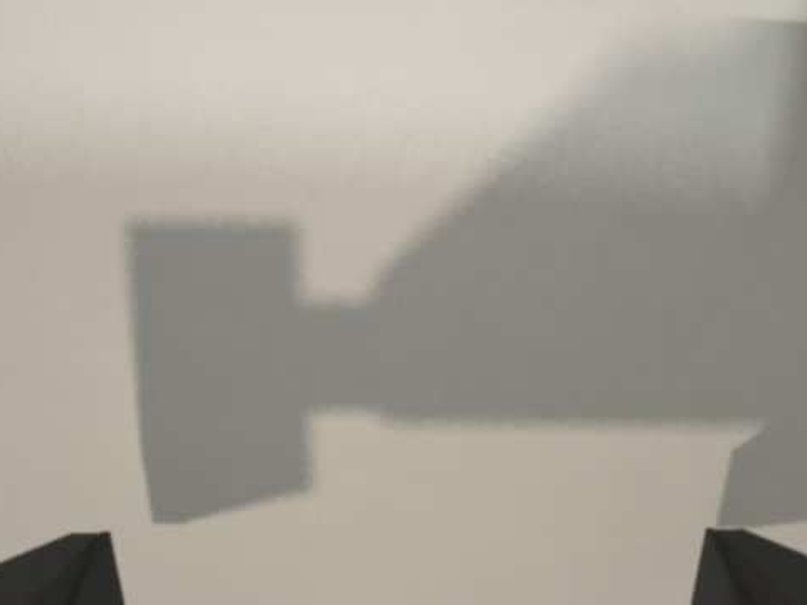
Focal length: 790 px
- If the jaws kept going straight ahead, would they pass within 19 mm of the spot at pixel <616, 419>?
a) No
b) Yes
- a)
- Could you tell me how far to the left or right the tray at <419, 293> is from the fingers? Answer in millimetres.
- 2 mm to the right
- In the gripper's camera frame: up or down to point at the tray at <419, 293>?
a) up
b) down
- a)
- In the direction the gripper is pointing, how far off is the tray at <419, 293>? Answer in millimetres.
- 13 mm
- How far in front of the tool tip does the spot at pixel <616, 419> sit along the tool axis, ignoring sideways offset? Answer in millimetres.
- 12 mm
